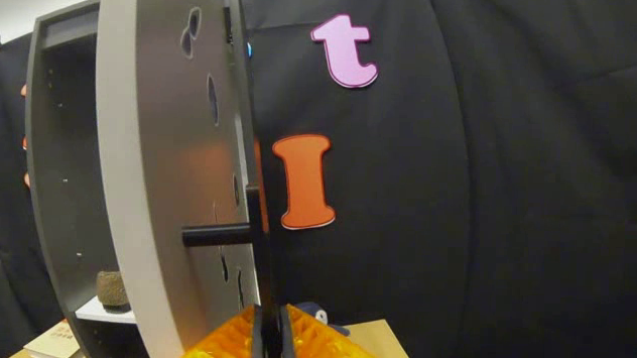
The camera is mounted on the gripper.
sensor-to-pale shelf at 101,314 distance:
41.3 centimeters
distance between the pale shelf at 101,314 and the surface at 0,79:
121.0 centimeters
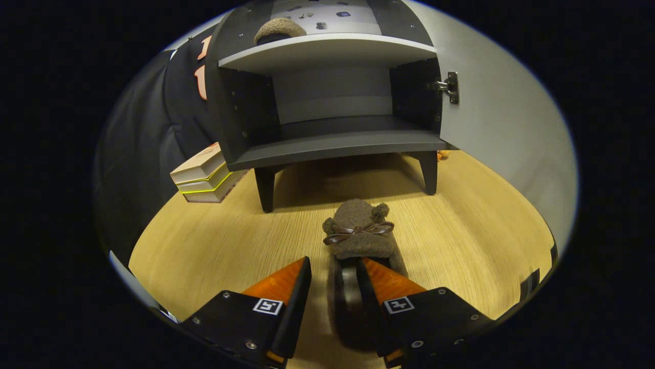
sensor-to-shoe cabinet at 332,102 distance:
39.0 centimeters
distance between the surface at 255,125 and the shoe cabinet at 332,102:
23.0 centimeters
